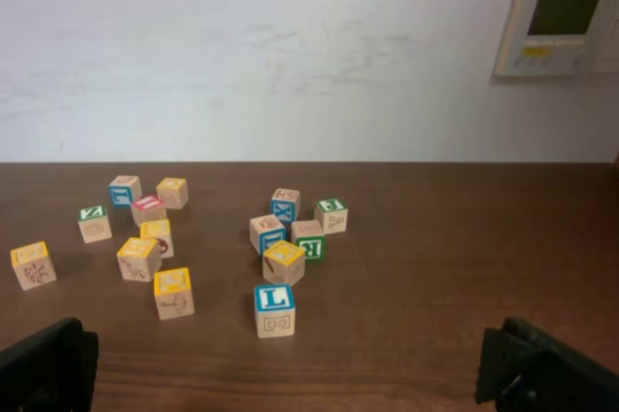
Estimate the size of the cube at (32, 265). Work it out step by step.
Physical span ≈ 4.1 cm
Opposite edges: (26, 246), (39, 285)
Apparent span = √((39 − 26)² + (285 − 246)²) = 41 px
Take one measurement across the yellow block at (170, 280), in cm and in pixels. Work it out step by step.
Physical span ≈ 3.1 cm
Opposite edges: (154, 283), (190, 278)
Apparent span = √((190 − 154)² + (283 − 278)²) = 36 px
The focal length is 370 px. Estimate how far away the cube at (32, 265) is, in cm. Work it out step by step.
Depth = focal length × physical span ÷ apparent span = 370 × 4.1 ÷ 41 = 37.0 cm
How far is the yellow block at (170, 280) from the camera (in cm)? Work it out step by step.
Depth = focal length × physical span ÷ apparent span = 370 × 3.1 ÷ 36 = 31.9 cm
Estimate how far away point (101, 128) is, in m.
0.616
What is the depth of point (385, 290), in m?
0.359
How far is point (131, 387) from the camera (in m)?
0.271
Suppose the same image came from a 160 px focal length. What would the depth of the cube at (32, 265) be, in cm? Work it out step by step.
Depth = focal length × physical span ÷ apparent span = 160 × 4.1 ÷ 41 = 16.0 cm
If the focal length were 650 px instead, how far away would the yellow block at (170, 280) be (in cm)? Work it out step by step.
Depth = focal length × physical span ÷ apparent span = 650 × 3.1 ÷ 36 = 56.0 cm
